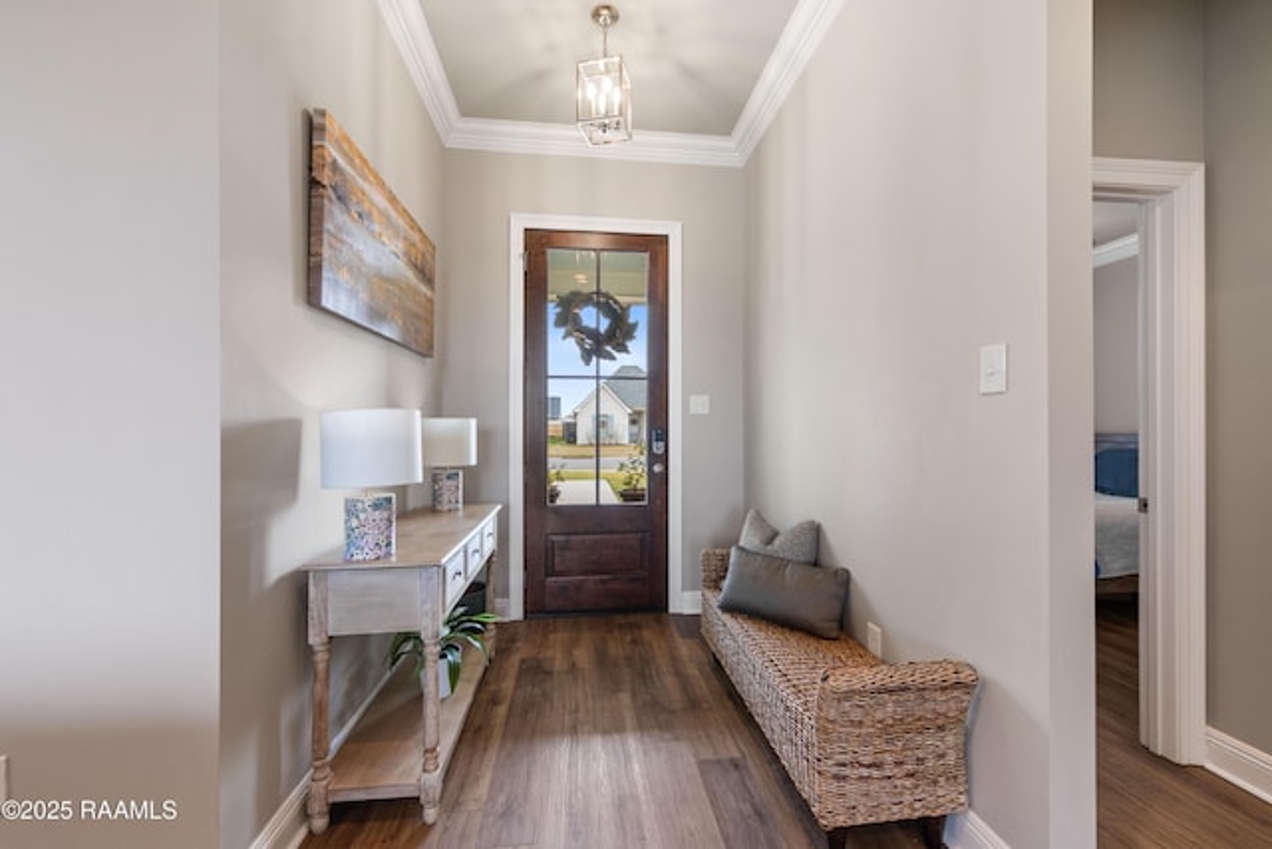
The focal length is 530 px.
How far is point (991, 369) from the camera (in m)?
1.289
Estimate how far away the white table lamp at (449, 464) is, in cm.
230.1
